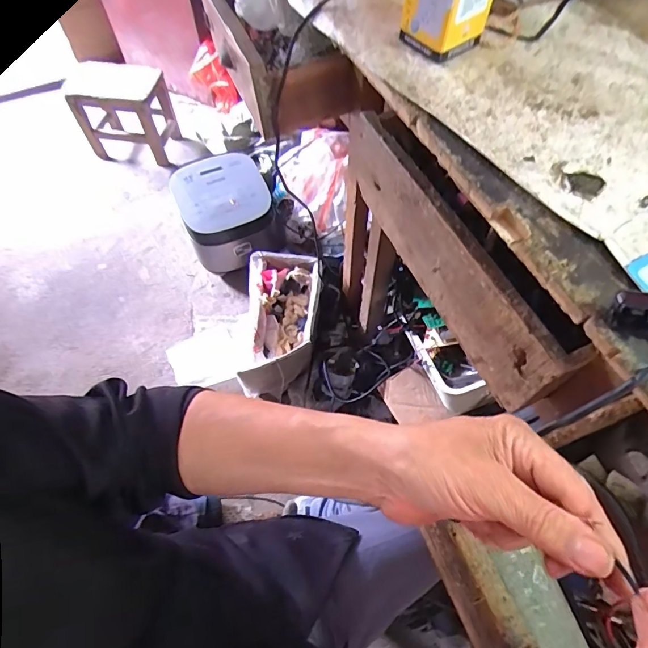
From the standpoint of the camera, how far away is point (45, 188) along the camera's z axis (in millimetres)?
1377

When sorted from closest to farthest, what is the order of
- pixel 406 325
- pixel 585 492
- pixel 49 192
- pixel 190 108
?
1. pixel 585 492
2. pixel 406 325
3. pixel 49 192
4. pixel 190 108

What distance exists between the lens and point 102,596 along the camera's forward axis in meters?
0.269

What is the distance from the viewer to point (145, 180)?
54.34 inches

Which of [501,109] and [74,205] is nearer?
[501,109]

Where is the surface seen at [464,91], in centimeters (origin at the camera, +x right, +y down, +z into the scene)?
(14.6, -24.2, 44.3)

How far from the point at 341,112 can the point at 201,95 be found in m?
1.046

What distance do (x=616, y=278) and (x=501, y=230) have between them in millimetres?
98

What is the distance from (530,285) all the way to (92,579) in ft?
1.548

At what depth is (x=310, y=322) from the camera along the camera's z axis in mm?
1077

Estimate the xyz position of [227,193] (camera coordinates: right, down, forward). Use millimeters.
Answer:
(-259, -351, 1151)

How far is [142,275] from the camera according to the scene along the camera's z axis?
1.274 meters

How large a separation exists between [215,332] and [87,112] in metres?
0.758

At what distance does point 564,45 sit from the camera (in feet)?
1.576

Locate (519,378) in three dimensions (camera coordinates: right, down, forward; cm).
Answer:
(20.1, 5.6, 43.9)

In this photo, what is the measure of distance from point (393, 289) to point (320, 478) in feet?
2.230

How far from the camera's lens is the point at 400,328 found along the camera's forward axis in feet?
3.101

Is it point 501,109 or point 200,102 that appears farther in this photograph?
point 200,102

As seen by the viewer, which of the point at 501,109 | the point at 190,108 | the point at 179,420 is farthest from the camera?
the point at 190,108

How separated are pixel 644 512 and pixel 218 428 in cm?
40.2

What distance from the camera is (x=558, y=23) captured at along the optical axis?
502 mm

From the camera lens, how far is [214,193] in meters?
1.143
